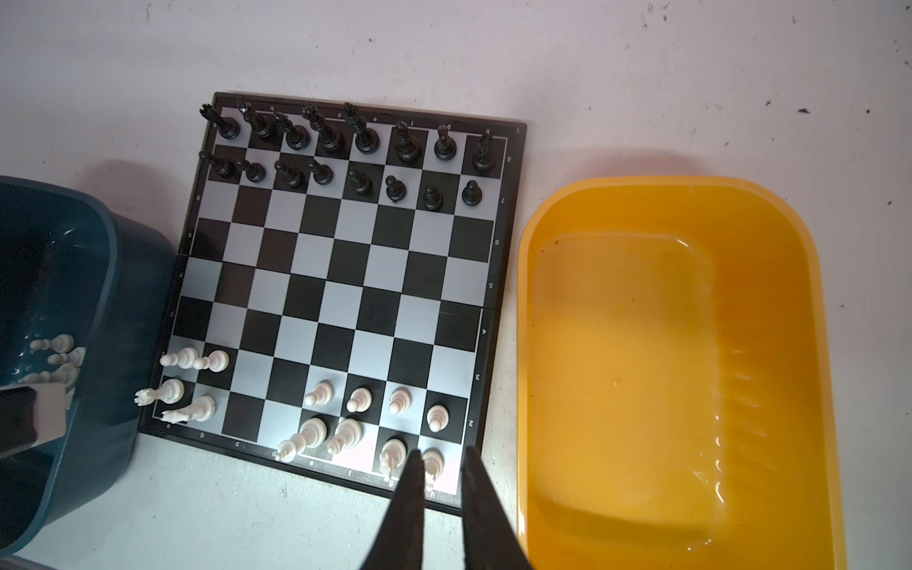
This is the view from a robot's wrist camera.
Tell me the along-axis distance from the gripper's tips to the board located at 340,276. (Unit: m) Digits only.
0.173
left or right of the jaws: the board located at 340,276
left
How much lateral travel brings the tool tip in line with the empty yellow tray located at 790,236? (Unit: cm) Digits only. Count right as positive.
+20.4
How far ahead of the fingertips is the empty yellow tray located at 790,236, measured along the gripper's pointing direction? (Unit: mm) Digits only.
111
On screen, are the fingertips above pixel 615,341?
no
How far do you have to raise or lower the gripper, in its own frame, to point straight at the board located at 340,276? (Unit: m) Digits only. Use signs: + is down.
+0.024
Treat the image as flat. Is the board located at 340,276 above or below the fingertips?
above
